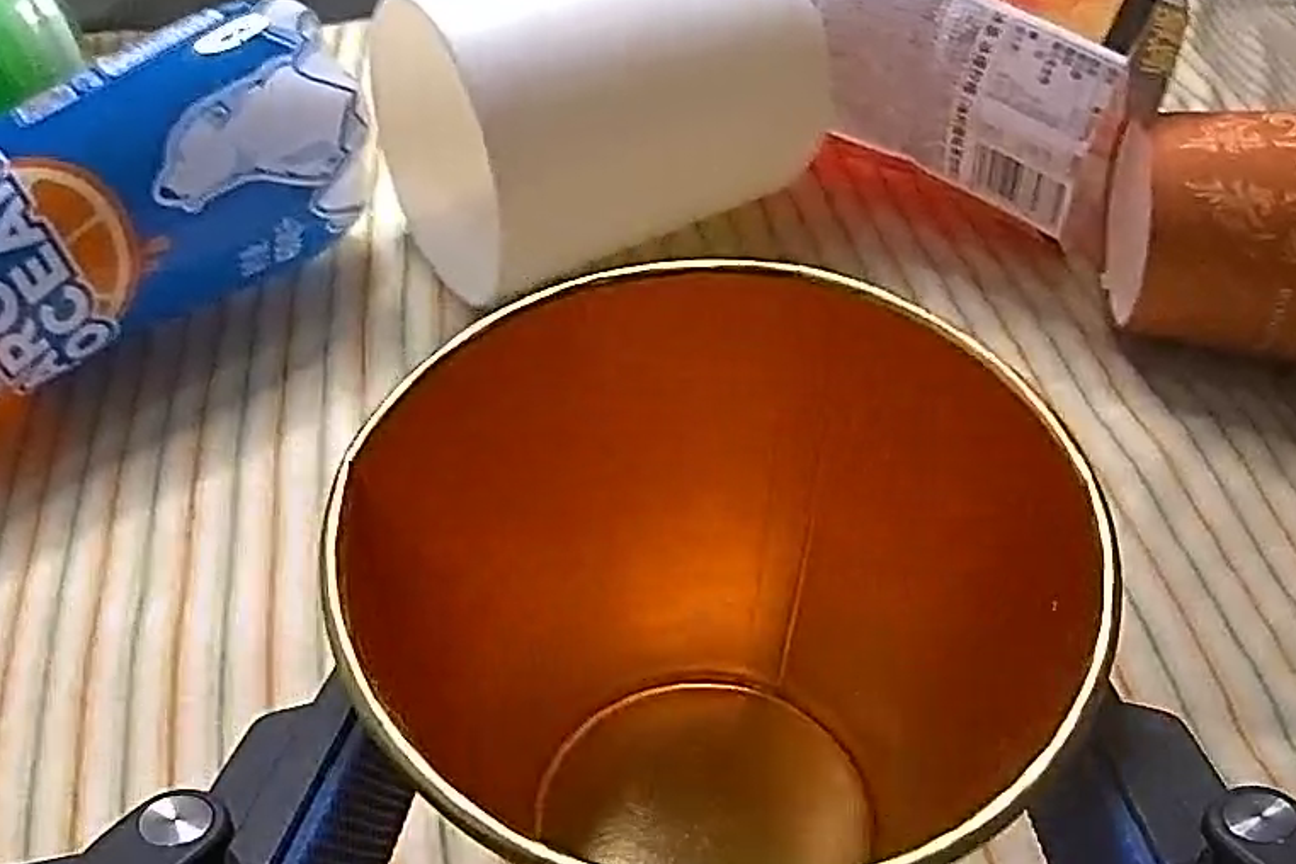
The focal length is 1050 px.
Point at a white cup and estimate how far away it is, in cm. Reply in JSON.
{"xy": [572, 111], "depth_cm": 20.7}
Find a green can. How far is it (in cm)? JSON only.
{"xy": [5, 41], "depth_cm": 21.8}
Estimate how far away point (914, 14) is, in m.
0.238
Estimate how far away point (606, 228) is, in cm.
22.7
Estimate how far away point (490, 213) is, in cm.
20.6
